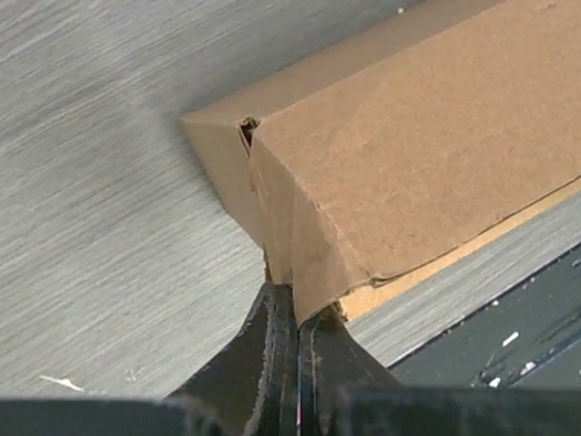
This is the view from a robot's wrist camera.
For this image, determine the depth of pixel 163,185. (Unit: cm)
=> That's 32.3 centimeters.
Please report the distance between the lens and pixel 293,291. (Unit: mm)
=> Its depth is about 132 millimeters.
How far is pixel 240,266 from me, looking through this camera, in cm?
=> Roughly 34.1 centimeters.
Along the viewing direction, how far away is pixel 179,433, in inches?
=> That's 1.3 inches.
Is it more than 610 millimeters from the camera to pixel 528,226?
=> No.
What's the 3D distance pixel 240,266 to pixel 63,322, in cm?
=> 9.9 centimeters
